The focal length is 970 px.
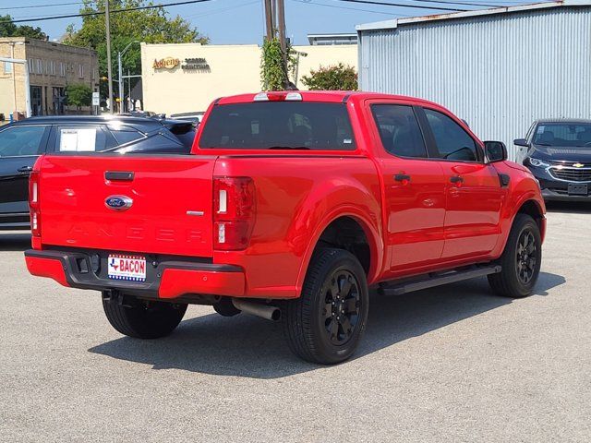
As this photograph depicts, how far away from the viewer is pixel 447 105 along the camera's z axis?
27.5 meters

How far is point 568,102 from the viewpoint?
26.2m

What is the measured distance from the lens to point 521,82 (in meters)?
26.6

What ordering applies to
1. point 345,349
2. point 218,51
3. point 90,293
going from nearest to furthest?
point 345,349, point 90,293, point 218,51

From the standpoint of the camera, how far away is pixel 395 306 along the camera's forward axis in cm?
884

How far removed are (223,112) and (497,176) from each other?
258 cm

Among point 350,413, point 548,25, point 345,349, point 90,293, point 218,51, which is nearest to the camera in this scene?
point 350,413

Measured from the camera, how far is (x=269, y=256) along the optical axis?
600 centimetres

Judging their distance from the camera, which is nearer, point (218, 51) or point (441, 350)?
point (441, 350)

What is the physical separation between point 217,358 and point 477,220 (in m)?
2.86

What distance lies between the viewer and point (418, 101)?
26.8ft

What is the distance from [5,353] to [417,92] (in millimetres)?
22515

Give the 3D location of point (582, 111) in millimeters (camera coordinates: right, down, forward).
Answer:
(7753, -2984, 26188)

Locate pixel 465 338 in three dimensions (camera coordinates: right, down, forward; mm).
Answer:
(1304, 894, 7414)

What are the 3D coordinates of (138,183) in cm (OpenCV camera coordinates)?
(-99, -24, 607)

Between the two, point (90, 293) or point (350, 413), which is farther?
point (90, 293)

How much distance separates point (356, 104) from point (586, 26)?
20.1 metres

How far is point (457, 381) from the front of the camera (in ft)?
20.1

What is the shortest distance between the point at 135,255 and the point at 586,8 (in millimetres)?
22026

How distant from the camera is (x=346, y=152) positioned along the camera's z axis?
7.30 metres

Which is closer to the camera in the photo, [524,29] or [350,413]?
[350,413]

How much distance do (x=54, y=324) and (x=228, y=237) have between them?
9.38ft

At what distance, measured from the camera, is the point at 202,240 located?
5859mm
